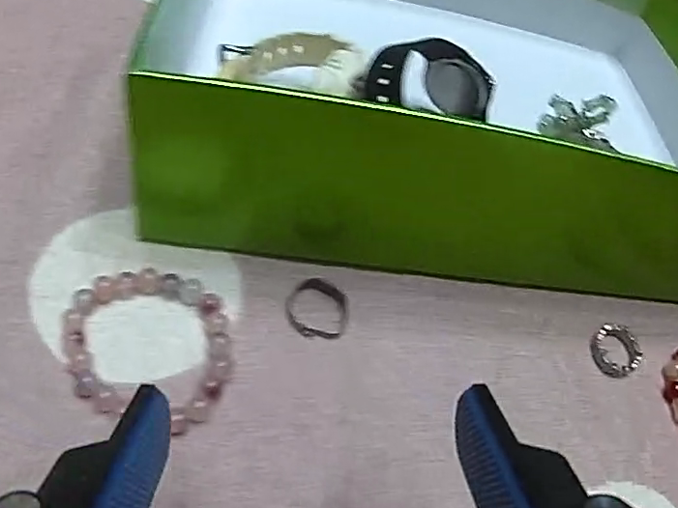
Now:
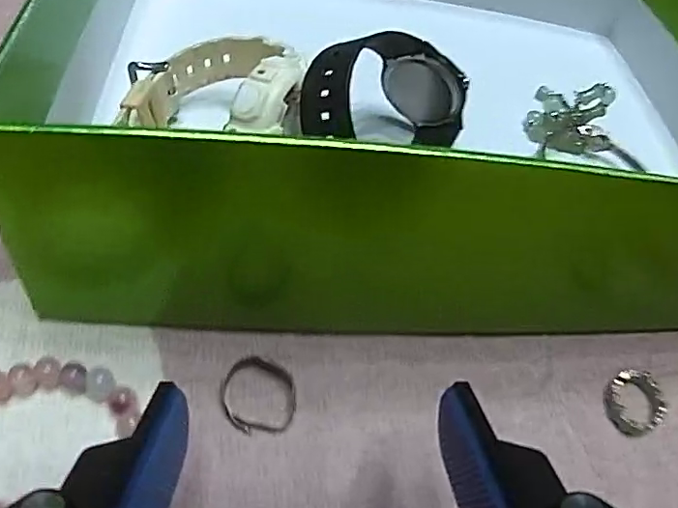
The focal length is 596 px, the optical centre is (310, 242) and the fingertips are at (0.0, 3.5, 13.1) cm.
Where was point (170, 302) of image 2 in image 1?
[248, 234]
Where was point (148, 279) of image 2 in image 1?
[232, 214]
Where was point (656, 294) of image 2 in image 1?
[640, 268]
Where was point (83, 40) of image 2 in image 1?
[182, 23]
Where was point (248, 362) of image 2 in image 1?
[311, 283]
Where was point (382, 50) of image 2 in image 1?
[427, 53]
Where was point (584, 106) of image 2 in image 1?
[589, 113]
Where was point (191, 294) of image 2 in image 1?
[266, 228]
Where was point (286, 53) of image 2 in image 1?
[352, 48]
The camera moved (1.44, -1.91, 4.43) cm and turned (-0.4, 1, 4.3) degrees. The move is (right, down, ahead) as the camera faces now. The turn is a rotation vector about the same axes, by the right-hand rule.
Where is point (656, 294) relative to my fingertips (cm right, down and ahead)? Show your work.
Match in image 1: (640, 268)
Lens distortion: too large to triangulate
Depth ≈ 16.1 cm
Right of the camera ≈ 10.7 cm
Down from the camera ≈ 1.6 cm
Offset = (right, down, depth) - fingertips = (10.7, 1.6, 16.1) - (0.0, 3.5, 13.1) = (10.7, -1.9, 3.0) cm
Between the fingers? no
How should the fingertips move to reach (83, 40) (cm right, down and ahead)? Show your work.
Match in image 1: (182, 23)
Lens distortion: too large to triangulate
Depth ≈ 17.9 cm
Right of the camera ≈ -7.5 cm
Down from the camera ≈ -6.7 cm
Offset = (right, down, depth) - fingertips = (-7.5, -6.7, 17.9) - (0.0, 3.5, 13.1) = (-7.5, -10.2, 4.8) cm
Between the fingers? no
